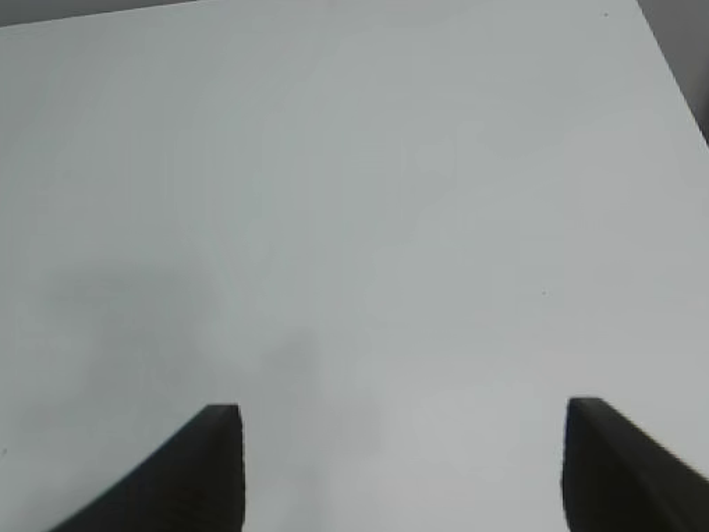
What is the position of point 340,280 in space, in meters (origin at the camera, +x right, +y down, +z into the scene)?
(-0.009, 0.010, 0.454)

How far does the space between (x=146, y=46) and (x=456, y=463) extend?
0.44 meters

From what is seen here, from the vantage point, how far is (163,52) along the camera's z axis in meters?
0.61

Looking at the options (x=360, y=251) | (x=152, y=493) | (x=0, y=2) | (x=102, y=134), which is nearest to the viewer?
(x=152, y=493)

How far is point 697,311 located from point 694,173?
0.384ft

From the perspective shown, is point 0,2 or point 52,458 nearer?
point 52,458

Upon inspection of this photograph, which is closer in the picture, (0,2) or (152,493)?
(152,493)

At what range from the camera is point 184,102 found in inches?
22.27

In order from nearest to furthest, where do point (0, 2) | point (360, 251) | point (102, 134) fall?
point (360, 251)
point (102, 134)
point (0, 2)

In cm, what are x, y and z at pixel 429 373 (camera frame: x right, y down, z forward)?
(4.5, 6.4, 41.0)

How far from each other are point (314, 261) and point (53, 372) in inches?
6.72

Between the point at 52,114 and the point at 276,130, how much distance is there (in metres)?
0.18

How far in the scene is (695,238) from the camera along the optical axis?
45.2cm

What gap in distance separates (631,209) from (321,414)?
25.2cm

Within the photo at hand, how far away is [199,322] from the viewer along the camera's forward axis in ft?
1.46

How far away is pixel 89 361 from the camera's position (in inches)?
17.04

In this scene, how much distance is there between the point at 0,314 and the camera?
0.46m

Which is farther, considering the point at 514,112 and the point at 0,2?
the point at 0,2

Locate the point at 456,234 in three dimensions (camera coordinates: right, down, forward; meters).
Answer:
(0.069, -0.021, 0.469)

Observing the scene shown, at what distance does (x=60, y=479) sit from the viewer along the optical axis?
0.39m

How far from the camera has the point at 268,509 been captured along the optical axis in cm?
37.3

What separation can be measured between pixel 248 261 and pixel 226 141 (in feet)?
0.39

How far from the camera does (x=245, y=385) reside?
416 millimetres
